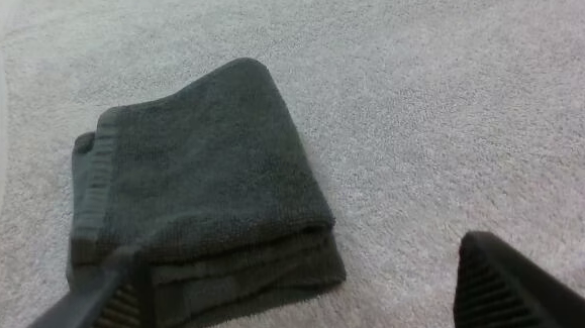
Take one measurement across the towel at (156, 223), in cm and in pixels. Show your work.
Physical size ≈ 13.8 cm
Edge pixels: (70, 257), (307, 165)
Size in pixels = √((307 − 70)² + (257 − 165)²) = 254 px
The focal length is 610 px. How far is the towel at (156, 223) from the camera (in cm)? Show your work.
Depth = focal length × physical size / size in pixels = 610 × 13.8 / 254 = 33.1 cm
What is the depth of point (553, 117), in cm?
39.5
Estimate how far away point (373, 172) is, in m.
0.39
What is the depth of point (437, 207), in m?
0.36
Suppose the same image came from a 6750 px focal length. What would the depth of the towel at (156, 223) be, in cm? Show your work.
Depth = focal length × physical size / size in pixels = 6750 × 13.8 / 254 = 366.7 cm
